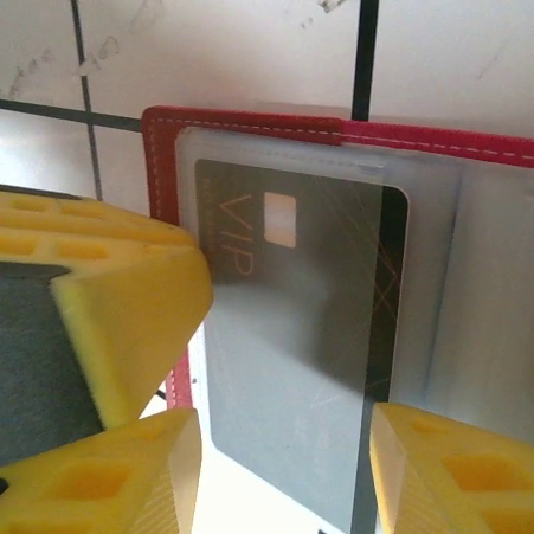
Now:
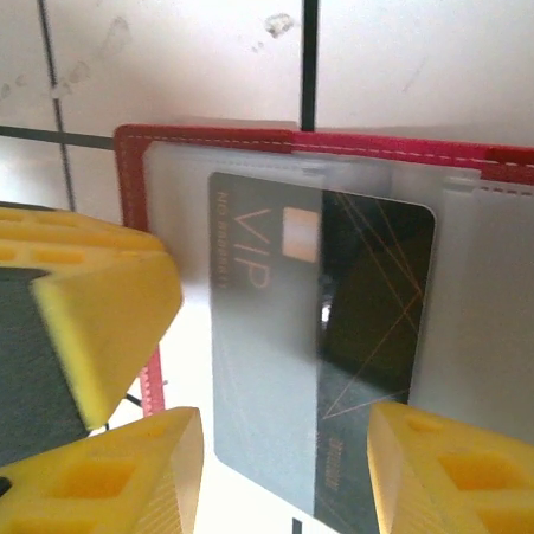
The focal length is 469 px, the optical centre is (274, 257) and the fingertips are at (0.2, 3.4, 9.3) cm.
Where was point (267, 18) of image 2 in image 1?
out of view
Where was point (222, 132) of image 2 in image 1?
[260, 118]
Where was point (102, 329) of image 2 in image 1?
[126, 332]
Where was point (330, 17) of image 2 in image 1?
out of view
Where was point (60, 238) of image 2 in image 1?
[85, 230]
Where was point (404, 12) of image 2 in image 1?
out of view
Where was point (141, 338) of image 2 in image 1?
[169, 340]
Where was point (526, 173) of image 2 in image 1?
out of view
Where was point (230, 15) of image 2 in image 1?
out of view
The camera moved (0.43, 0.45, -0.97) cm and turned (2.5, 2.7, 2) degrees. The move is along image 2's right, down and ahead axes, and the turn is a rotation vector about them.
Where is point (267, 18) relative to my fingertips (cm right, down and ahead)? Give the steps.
Match in image 1: out of view, so can't triangulate
Depth ≈ 10.2 cm
Right of the camera = (x − centre x) × depth ÷ focal length = (267 − 274) × 10.2 ÷ 469 = -0.2 cm
Down from the camera = (y − centre y) × depth ÷ focal length = (18 − 257) × 10.2 ÷ 469 = -5.2 cm
From the fingertips = (right, down, depth) − fingertips = (-0.2, -5.2, 10.2) − (0.2, 3.4, 9.3) = (-0.4, -8.6, 0.9) cm
If I closed now, would that point be between the fingertips? no
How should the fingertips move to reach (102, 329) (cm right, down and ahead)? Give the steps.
Match in image 1: (126, 332)
Lens distortion: small
Without the rotation = (126, 332) rotated by (-2.5, -2.7, -2) degrees = (103, 360)
Parallax in y = 360 − 329 = 31 px
Pixels from centre = 360 − 257 = 103 px
Depth = (focal length × move down − pixels from centre × move ahead) ÷ parallax = (469 × 0.45 − 103 × (-0.97)) ÷ 31 = (211.05 − (-99.91)) ÷ 31 = 310.96 ÷ 31 = 10.0 cm
Right of the camera = (x − centre x) × depth ÷ focal length = (102 − 274) × 10.0 ÷ 469 = -3.7 cm
Down from the camera = (y − centre y) × depth ÷ focal length = (329 − 257) × 10.0 ÷ 469 = 1.5 cm
From the fingertips = (right, down, depth) − fingertips = (-3.7, 1.5, 10.0) − (0.2, 3.4, 9.3) = (-3.9, -1.9, 0.7) cm
If I closed now, would that point be between the fingertips? maybe
